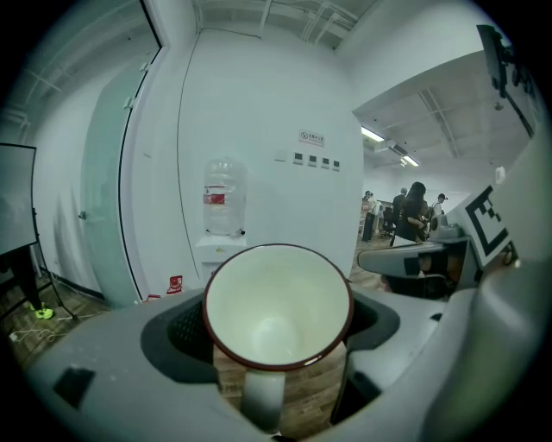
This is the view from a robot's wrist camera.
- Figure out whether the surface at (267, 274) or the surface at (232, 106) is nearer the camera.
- The surface at (267, 274)
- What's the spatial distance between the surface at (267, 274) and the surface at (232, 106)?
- 48.0 in
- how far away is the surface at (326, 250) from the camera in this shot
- 50.2 in
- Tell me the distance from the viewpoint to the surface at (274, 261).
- 3.7 in
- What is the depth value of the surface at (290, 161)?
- 39.8 in
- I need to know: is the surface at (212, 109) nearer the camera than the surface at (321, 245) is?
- Yes
